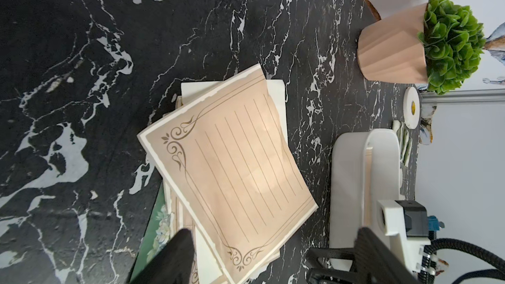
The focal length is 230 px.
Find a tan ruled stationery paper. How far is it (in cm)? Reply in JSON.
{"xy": [217, 147], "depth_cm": 21.9}
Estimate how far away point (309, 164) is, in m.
0.360
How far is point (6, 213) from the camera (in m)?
0.144
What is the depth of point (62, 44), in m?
0.162
